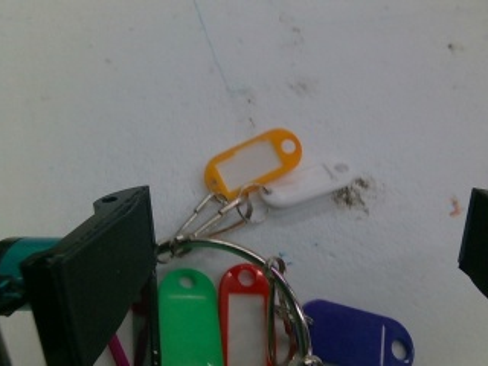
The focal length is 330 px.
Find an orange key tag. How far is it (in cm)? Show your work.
Pixel: (266, 156)
Opposite edges: (207, 186), (297, 142)
Apparent size = √((297 − 207)² + (186 − 142)²) = 100 px
Physical size ≈ 4.9 cm
Depth = focal length × physical size ÷ apparent size = 330 × 4.9 ÷ 100 = 16.2 cm
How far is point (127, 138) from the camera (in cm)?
16.5
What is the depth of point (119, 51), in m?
0.196
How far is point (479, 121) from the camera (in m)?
0.203
